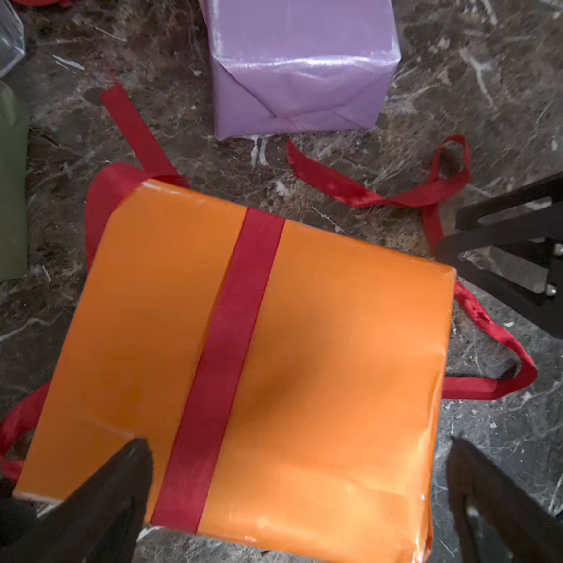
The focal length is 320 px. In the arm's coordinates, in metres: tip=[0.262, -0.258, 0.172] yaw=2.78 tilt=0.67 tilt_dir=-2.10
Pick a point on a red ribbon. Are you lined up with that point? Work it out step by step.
Red ribbon: at (237, 336)
Spot straight below the gripper: (283, 417)
Offset right in the image ≈ -0.021 m
Offset up in the image ≈ 0.034 m
Image right, in the arm's axes = (cos(yaw), sin(yaw)) = (cos(2.78), sin(2.78)) = (-0.935, 0.354)
Image up, in the arm's axes = (-sin(yaw), cos(yaw)) = (-0.354, -0.935)
Move = offset right * image right + offset up * image up = -0.021 * (-0.935, 0.354) + 0.034 * (-0.354, -0.935) = (0.008, -0.039) m
Target = tip + move = (0.262, -0.258) + (0.008, -0.039) = (0.270, -0.297) m
Distance to move = sqrt(0.008^2 + (-0.039)^2) = 0.040 m
Lined up (within 0.02 m)? 0.040 >= 0.02, so no
